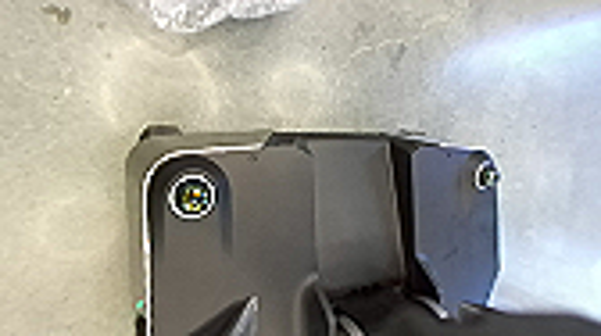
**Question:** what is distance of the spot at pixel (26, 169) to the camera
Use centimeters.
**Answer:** 56.9 centimeters.

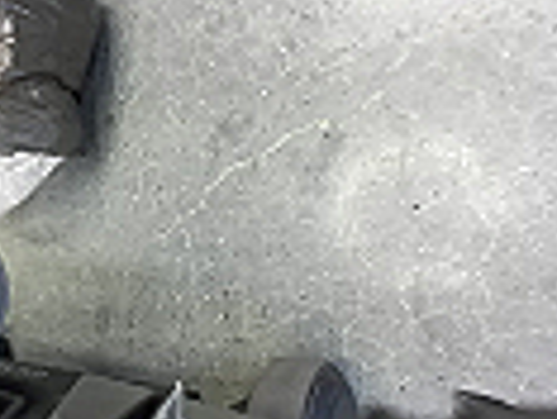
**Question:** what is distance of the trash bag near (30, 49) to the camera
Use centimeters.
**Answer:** 49.5 centimeters.

